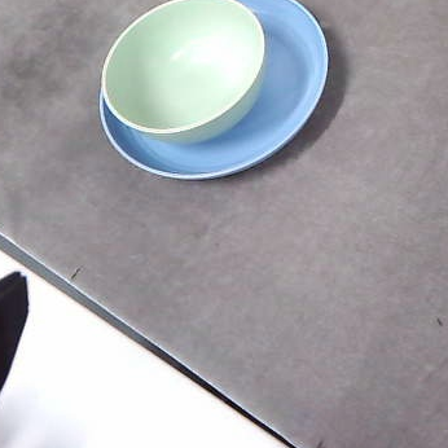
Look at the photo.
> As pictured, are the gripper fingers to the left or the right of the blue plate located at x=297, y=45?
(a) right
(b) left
b
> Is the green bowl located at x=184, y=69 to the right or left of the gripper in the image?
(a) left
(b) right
a
